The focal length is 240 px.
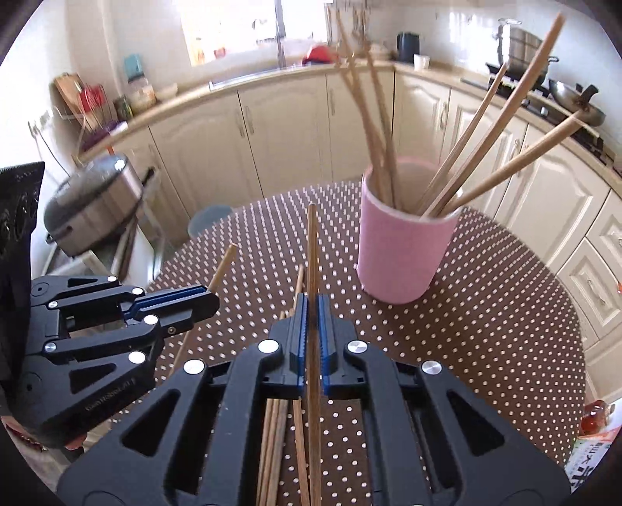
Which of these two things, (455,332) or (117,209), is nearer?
(455,332)

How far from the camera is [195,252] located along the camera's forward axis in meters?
0.28

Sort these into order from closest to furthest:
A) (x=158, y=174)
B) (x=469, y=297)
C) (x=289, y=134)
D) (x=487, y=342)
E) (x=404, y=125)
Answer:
1. (x=487, y=342)
2. (x=469, y=297)
3. (x=158, y=174)
4. (x=289, y=134)
5. (x=404, y=125)

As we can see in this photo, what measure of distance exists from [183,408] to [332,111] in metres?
1.24

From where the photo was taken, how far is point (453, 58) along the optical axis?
1092 millimetres

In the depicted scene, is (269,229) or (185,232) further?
(185,232)

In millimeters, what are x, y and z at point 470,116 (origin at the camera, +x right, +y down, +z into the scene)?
(697, -540, 776)

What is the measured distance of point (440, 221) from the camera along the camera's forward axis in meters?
0.15

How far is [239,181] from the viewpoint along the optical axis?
112.7 cm

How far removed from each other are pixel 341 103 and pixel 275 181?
1.758 feet

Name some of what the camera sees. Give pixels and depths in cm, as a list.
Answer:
- pink cup [402,257]: 16.9 cm
- dotted tablecloth [486,331]: 16.7 cm

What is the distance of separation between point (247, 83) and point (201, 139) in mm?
314

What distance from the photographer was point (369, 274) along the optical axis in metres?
0.20

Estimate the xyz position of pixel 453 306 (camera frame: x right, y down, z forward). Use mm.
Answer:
(134, 63, 192)

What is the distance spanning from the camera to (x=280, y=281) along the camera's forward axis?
235 millimetres

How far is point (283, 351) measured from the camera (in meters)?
0.08

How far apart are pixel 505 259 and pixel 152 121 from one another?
1.16 m

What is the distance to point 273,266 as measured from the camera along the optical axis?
25.1cm
